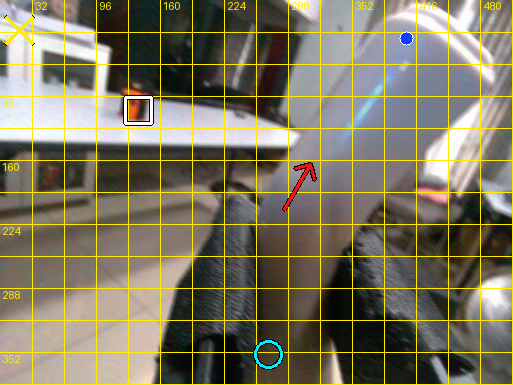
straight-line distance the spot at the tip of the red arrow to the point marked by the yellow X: 165.1 cm.
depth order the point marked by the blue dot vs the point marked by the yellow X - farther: The point marked by the yellow X.
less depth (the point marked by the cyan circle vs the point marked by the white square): The point marked by the cyan circle.
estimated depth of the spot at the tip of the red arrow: 6.8 cm.
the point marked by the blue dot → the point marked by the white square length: 108.6 cm.
